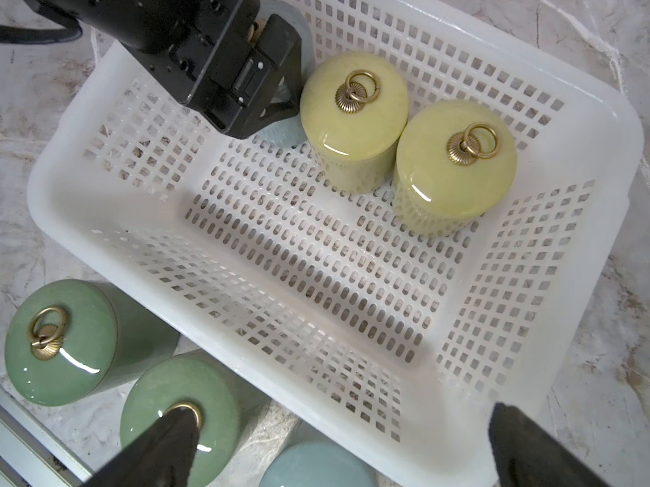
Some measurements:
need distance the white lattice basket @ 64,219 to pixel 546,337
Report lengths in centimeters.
Roughly 31.1 cm.

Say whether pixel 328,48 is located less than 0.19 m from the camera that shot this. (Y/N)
N.

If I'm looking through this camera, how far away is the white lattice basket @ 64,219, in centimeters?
Roughly 21.8 cm.

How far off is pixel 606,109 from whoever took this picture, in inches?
Roughly 7.6 in.

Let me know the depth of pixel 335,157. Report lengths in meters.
Roughly 0.222 m.

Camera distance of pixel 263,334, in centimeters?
Roughly 21.7 cm.

